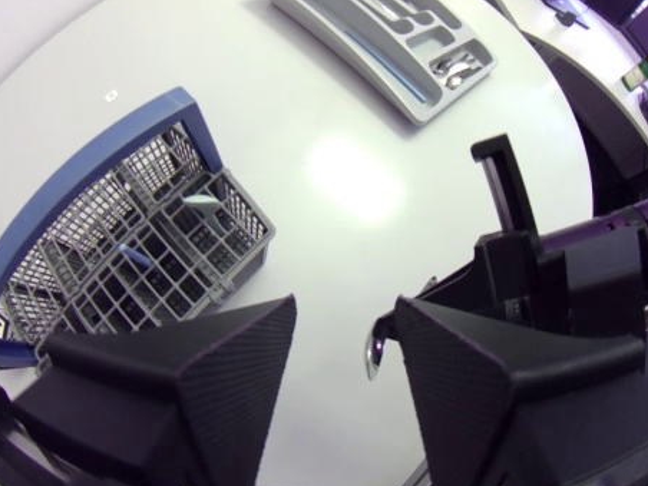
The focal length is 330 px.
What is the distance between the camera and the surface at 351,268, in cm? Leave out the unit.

35.8

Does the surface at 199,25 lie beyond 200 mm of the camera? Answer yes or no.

yes

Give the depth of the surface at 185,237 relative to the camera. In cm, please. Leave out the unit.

21.3

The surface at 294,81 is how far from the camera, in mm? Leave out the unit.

403

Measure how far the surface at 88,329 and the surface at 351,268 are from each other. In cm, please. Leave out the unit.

26.9

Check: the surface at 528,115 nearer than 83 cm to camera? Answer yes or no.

yes

